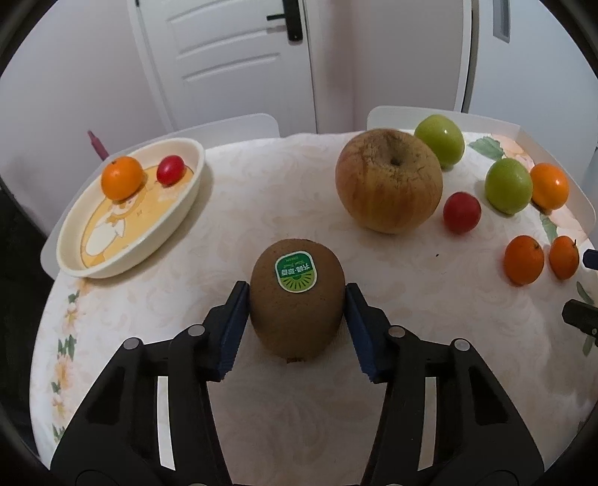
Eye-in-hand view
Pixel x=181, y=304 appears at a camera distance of 133 millimetres.
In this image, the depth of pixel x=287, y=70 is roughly 864 millimetres.
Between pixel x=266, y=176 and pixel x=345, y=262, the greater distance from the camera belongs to pixel x=266, y=176.
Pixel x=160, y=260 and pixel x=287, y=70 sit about 1024 millimetres from each other.
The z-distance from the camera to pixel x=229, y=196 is 198 millimetres.
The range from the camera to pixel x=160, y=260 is 159 millimetres.
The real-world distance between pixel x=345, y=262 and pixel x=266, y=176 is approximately 114 millimetres.
